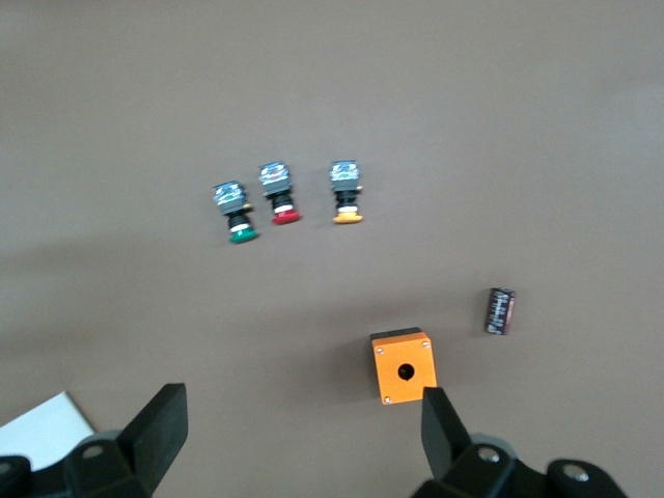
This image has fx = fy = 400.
Q: What's the as-the-crow-flies distance from the surface at (220,146) to the surface at (178,339)?
A: It comes to 28.0 cm.
Q: Any idea how far the surface at (493,48) is from the surface at (249,471)?
A: Roughly 69.3 cm in a straight line.
Q: Give me the depth of the surface at (493,48).
A: Close to 54.6 cm.
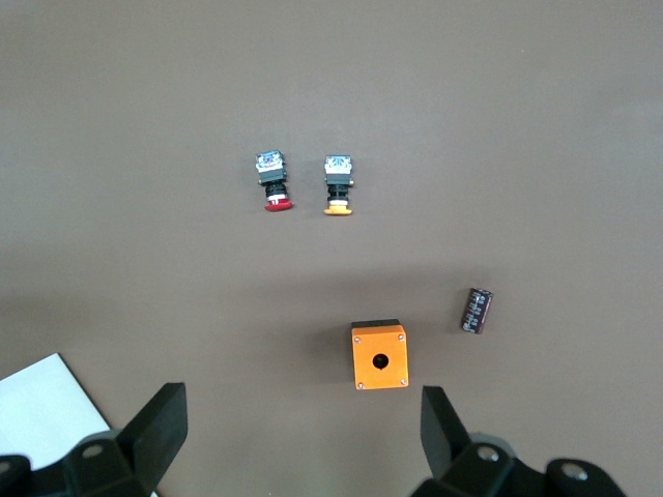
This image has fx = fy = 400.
Q: What's the as-the-crow-flies distance from the surface at (117,225) to the surface at (433,417)?
A: It comes to 58.4 cm.
Q: Any idea how far the surface at (67,393) is from the surface at (357,51)?
A: Roughly 64.5 cm in a straight line.
Q: Give me the depth of the surface at (117,225).
A: Close to 58.6 cm.
